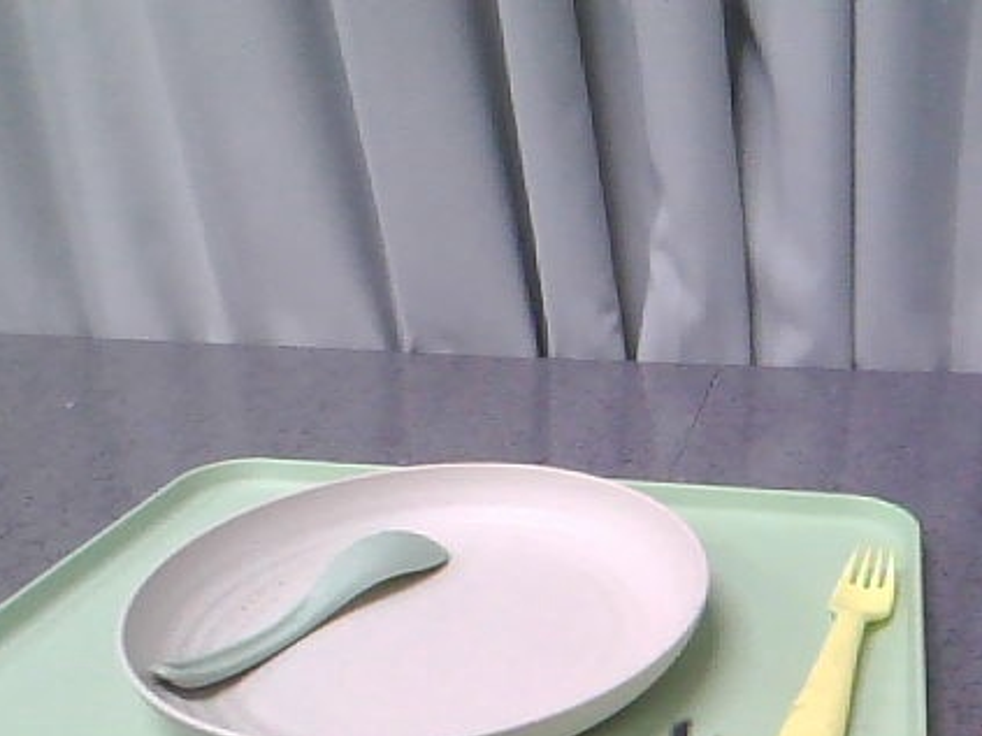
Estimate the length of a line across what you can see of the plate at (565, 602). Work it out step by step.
True span ≈ 21.7 cm
Opposite edges: (125, 670), (709, 573)
Span in the image = √((709 - 125)² + (670 - 573)²) = 592 px
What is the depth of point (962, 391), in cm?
73.2
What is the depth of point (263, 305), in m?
0.852
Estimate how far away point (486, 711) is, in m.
0.423
